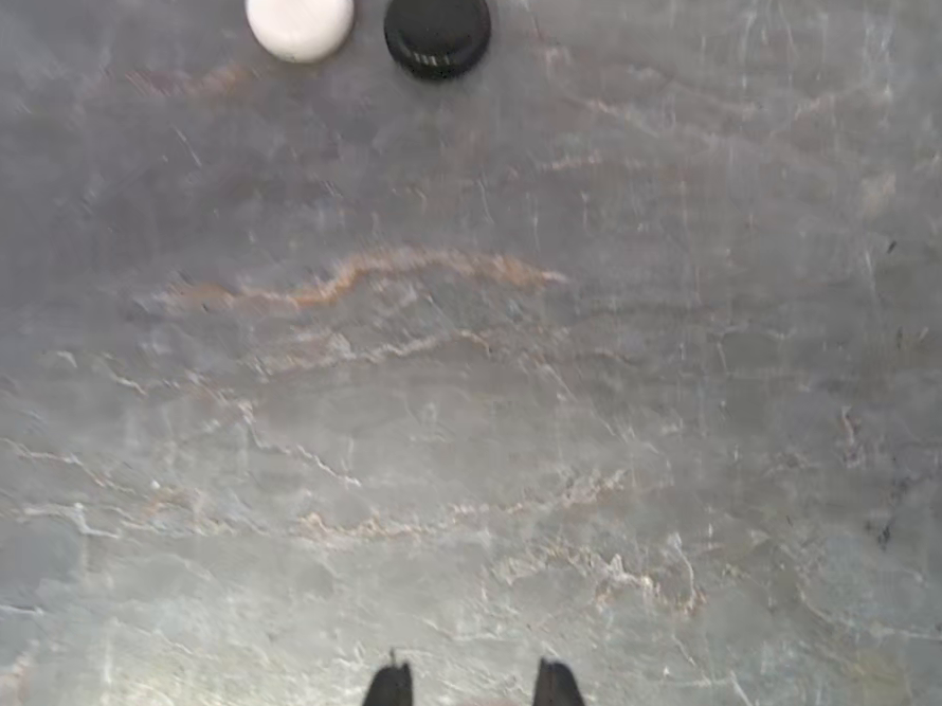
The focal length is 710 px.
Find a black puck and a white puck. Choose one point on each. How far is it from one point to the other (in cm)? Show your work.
Black puck: at (437, 18), depth: about 32.4 cm
White puck: at (296, 0), depth: about 32.8 cm
Gap across the image: about 6.6 cm
Depth gap = 32.8 - 32.4 = 0.4 cm
Distance = sqrt(gap across the image^2 + depth gap^2) = sqrt(6.6^2 + 0.4^2) = 6.6 cm
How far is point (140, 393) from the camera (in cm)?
31.3
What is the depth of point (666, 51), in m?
0.335
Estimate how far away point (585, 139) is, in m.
0.328
